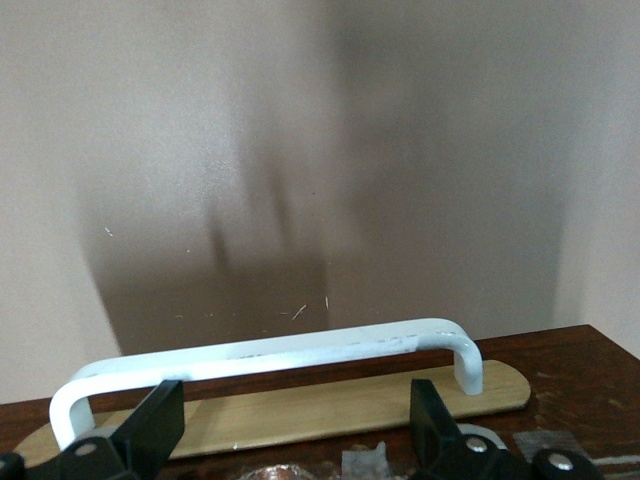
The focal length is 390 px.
Now find how far the spot at pixel (416, 59) is from the handle at (269, 355). I need it in inches. Return JSON. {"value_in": 8.2}
Camera distance of the handle at (269, 355), in inches? Return JSON. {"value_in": 5.9}
Please compute the straight-line distance between the spot at pixel (392, 337) and the spot at pixel (16, 330). I need it in inches. Return JSON. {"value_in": 11.8}
depth of the spot at pixel (392, 337)
I need it in inches. Return JSON. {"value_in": 6.0}
In the actual world, the spot at pixel (605, 106) is how far from the spot at pixel (76, 125), in inches? Return JSON. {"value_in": 14.1}
